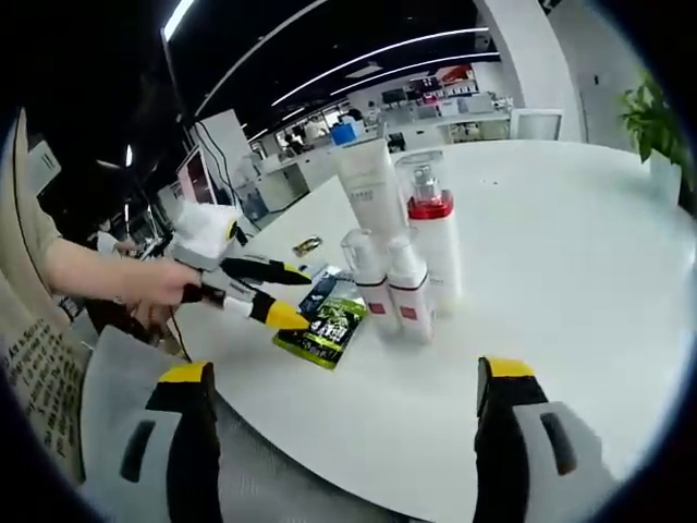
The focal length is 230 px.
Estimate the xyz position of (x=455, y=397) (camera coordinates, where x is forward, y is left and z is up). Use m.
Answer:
(0.157, -0.095, -0.118)

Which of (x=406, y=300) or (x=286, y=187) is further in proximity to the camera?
(x=286, y=187)

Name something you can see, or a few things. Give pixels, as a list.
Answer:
- round white table (566, 263)

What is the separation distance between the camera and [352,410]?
184 mm

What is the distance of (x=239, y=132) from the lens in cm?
355.7

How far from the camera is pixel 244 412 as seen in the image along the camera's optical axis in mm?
211

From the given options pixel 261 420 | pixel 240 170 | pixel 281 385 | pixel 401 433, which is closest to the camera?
pixel 401 433

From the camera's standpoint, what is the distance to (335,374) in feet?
0.739

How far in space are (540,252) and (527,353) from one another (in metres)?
0.165

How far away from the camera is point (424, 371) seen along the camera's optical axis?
192 millimetres

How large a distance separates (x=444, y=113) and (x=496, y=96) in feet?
6.766

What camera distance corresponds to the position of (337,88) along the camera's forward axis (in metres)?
4.145

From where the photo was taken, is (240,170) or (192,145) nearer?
(192,145)

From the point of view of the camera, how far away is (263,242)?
0.660 m

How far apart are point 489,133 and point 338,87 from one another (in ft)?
11.116

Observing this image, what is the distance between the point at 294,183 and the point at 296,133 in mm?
2012

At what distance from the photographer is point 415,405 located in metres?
0.166

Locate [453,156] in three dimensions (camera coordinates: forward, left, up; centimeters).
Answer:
(72.4, -40.2, 39.2)
